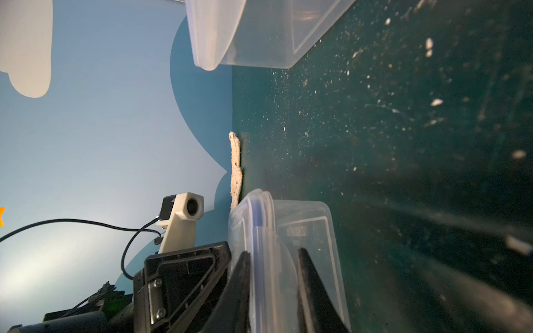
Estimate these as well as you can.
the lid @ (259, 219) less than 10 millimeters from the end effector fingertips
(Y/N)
N.
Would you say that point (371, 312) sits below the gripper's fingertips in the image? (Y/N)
Y.
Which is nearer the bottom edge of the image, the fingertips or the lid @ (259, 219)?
The fingertips.
